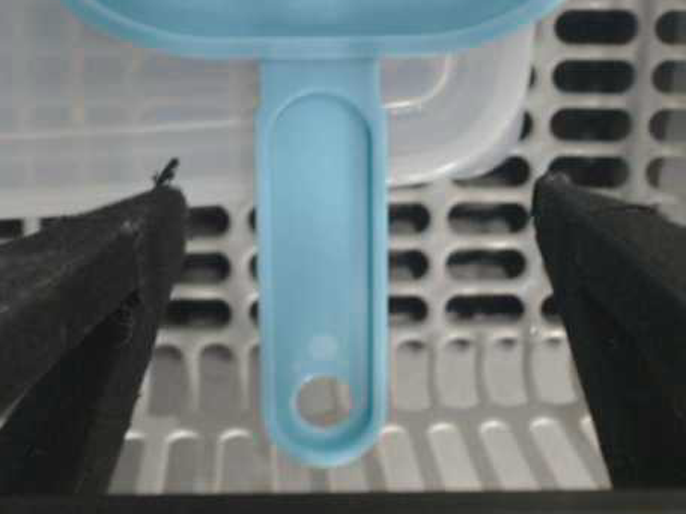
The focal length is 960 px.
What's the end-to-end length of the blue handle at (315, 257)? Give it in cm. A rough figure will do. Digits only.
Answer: 8
